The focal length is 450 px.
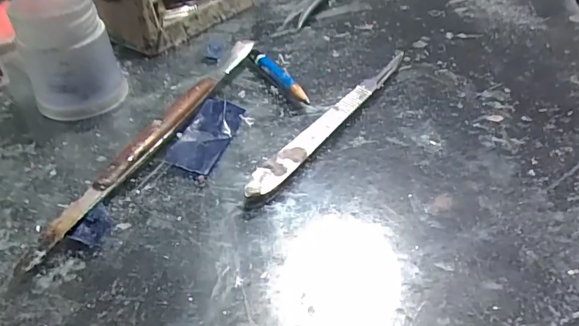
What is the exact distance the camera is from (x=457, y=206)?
0.179 m

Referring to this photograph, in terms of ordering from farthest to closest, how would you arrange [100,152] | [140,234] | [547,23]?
[547,23] > [100,152] > [140,234]

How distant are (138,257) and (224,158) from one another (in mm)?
59

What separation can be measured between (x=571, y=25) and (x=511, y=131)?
14.1cm

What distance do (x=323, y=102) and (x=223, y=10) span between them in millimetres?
123

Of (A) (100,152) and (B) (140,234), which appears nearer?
(B) (140,234)

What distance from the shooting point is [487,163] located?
0.195m

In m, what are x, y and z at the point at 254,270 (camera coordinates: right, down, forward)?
(-0.012, 0.037, 0.156)

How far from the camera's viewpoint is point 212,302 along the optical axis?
14.6 centimetres

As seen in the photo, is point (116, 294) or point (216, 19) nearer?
point (116, 294)

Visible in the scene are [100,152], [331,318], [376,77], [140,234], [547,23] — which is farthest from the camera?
[547,23]

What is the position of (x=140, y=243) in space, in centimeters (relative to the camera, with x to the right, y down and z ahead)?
(-5.4, 2.9, 16.4)

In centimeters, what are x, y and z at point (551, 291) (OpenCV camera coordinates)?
(8.7, 4.3, 15.0)

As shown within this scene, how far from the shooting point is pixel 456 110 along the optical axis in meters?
0.225

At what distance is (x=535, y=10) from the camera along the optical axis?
31.7cm

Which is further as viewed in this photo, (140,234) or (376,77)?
(376,77)

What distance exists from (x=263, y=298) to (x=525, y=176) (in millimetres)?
123

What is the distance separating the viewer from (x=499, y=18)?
31.0 cm

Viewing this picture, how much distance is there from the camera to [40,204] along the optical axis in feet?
0.590

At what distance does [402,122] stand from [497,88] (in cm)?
6.4

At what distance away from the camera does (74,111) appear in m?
0.222

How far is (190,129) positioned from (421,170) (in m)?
0.106

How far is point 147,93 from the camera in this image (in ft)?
0.793
